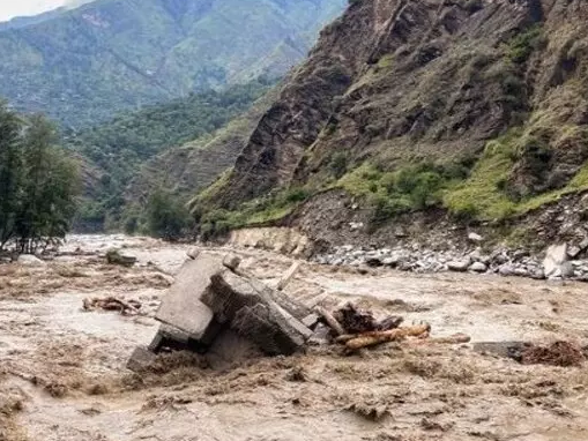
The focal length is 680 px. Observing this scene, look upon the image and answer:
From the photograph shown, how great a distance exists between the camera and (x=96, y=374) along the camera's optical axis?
14358mm

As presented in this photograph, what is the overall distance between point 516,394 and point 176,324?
6907mm

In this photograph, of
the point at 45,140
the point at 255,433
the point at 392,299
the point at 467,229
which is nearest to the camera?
the point at 255,433

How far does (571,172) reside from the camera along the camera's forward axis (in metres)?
42.9

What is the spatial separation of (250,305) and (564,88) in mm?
44191

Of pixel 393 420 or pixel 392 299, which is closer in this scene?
pixel 393 420

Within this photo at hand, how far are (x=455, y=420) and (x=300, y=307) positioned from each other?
21.6 ft

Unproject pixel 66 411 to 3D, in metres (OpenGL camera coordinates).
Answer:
(-3.87, -3.25, -11.40)

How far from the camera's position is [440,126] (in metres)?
62.9

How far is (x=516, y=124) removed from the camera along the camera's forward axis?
185ft

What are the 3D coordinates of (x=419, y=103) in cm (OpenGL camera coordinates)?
(1232, 1150, -6779)

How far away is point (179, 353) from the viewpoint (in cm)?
1427

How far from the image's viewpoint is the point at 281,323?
46.4 ft

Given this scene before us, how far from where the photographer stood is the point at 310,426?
10004mm

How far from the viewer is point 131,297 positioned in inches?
1083

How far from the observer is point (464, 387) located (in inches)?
469

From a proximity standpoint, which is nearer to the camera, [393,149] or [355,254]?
[355,254]

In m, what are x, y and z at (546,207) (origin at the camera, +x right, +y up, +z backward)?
(14.52, 0.76, -40.14)

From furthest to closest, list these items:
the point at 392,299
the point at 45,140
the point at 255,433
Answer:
the point at 45,140
the point at 392,299
the point at 255,433

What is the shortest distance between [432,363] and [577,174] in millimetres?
32322

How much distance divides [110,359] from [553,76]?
1867 inches

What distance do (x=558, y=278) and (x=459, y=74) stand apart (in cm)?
3803

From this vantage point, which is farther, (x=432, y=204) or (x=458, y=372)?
(x=432, y=204)
